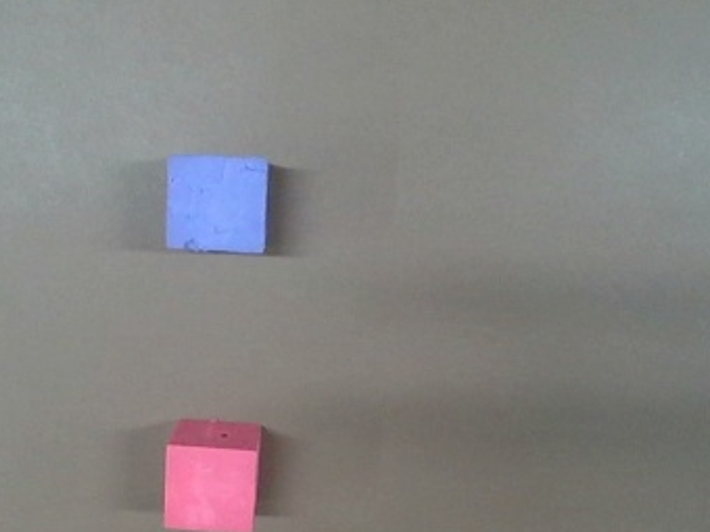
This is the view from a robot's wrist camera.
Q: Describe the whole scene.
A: Two cubes rest on a plain grey-brown surface, seen from above. A blue-purple one is on the left side, and a pink one is below it near the bottom edge. Soft shadows fall beside the cubes and across the right side.
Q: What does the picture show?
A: A blue-purple cube and a pinkish-red cube sit apart on a plain grey-brown surface.
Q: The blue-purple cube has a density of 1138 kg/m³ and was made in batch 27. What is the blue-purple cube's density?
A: 1138 kg/m³
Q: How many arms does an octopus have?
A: An octopus has eight arms.
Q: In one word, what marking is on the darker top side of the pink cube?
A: Hole
Q: Tell me the distance from the camera to the point at (592, 232). Use inches. Tell me briefly.
A: That's 23.0 inches.
